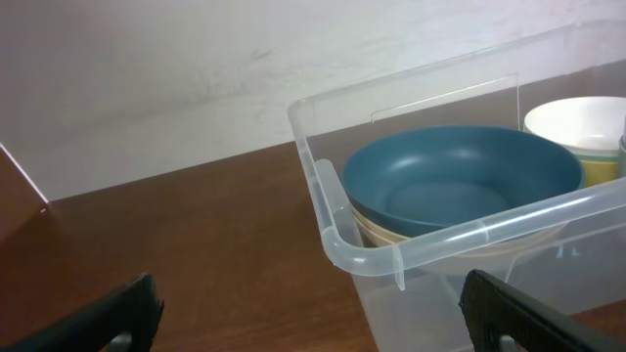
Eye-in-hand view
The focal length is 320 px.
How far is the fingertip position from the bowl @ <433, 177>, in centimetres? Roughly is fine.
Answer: 31 centimetres
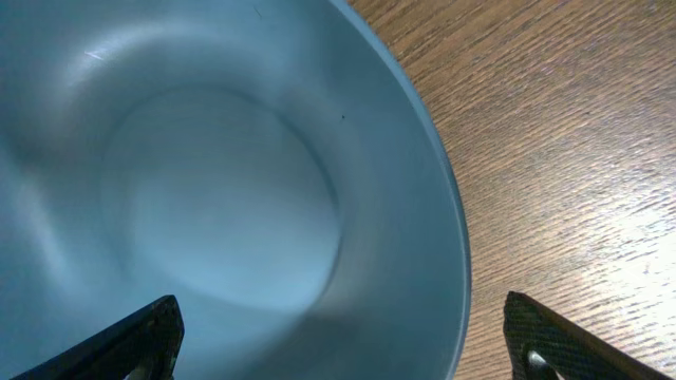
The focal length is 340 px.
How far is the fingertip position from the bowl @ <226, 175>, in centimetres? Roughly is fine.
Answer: 8 centimetres
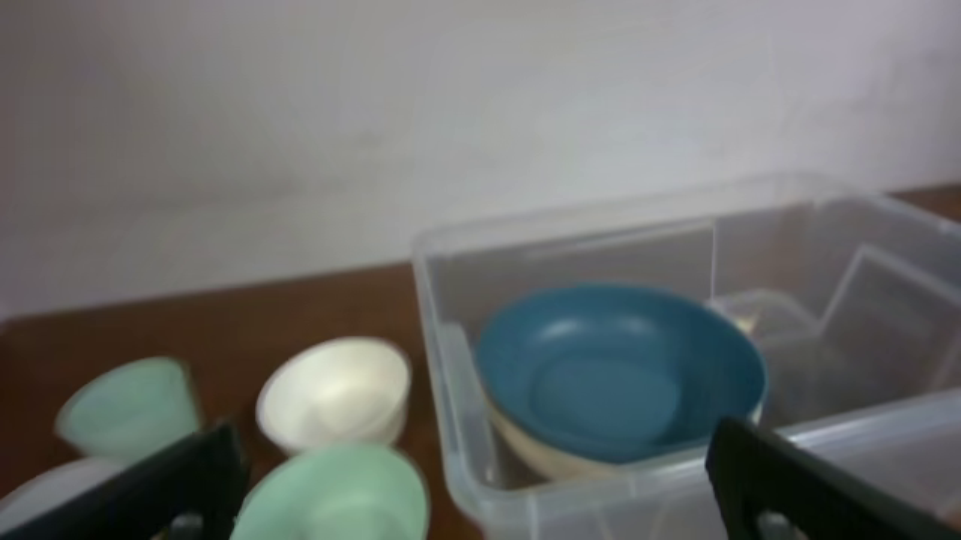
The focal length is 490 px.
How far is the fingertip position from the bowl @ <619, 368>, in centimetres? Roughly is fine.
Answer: 34 centimetres
